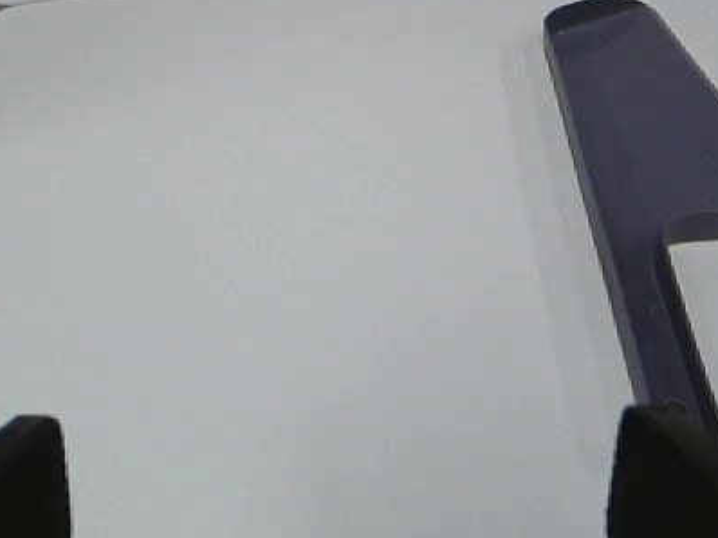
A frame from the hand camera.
[request] Need depth of the dustpan at 664,154 from the camera.
A. 2212mm
B. 1061mm
C. 509mm
D. 244mm
[reply] C
[request] Estimate depth: point 693,157.
A. 973mm
B. 264mm
C. 137mm
D. 507mm
[reply] D
[request] How far does point 282,197 lie from the point of view of this shot?
A. 3538mm
B. 514mm
C. 978mm
D. 1860mm
[reply] B
[request] Checking: how far is point 489,275 from my camera right now?
A. 226mm
B. 462mm
[reply] B
[request] the depth at point 161,17?
A. 646mm
B. 199mm
C. 359mm
D. 1164mm
[reply] A
[request] Could you estimate how far point 435,246 is from the camera?
A. 279mm
B. 479mm
[reply] B
[request] Give the depth of point 80,103 relative to the camera.
A. 590mm
B. 375mm
[reply] A
[request] how far is the dustpan at 664,154 from point 318,231 in real life
A. 121mm
B. 73mm
C. 201mm
D. 333mm
[reply] C
